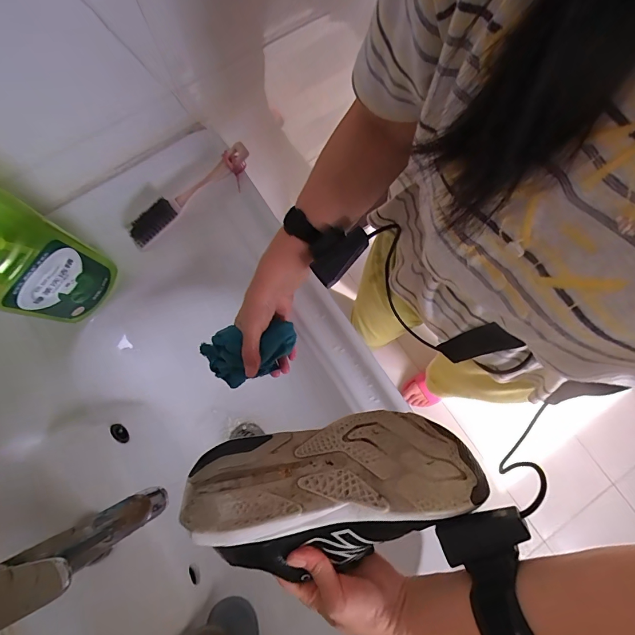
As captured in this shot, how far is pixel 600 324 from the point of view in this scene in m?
0.19

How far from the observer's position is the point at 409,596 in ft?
1.05

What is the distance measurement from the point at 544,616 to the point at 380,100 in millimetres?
404

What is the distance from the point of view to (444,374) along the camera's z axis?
785mm

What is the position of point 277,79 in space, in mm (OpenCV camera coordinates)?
(-64, -376, 592)

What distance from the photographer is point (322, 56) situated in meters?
0.60

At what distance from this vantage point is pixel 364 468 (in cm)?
32.4

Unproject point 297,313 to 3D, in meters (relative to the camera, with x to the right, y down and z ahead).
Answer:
(-0.027, -0.005, 0.521)

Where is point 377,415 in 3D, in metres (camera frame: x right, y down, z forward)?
(0.060, 0.097, 0.373)

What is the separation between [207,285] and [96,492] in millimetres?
329

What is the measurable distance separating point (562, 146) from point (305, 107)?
0.58 meters

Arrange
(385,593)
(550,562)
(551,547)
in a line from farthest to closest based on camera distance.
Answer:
(551,547)
(385,593)
(550,562)

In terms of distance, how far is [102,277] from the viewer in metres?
0.51

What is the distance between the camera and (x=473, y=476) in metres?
0.33

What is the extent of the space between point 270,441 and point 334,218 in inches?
9.55

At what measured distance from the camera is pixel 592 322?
0.650 ft

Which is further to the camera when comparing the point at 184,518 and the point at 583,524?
the point at 583,524

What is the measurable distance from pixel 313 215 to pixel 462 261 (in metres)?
0.20

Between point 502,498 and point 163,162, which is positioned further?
point 502,498

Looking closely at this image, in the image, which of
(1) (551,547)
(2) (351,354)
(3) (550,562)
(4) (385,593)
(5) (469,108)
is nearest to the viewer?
(5) (469,108)

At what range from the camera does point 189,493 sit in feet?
1.07

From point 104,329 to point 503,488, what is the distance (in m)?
1.34

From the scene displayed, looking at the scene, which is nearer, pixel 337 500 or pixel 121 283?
pixel 337 500
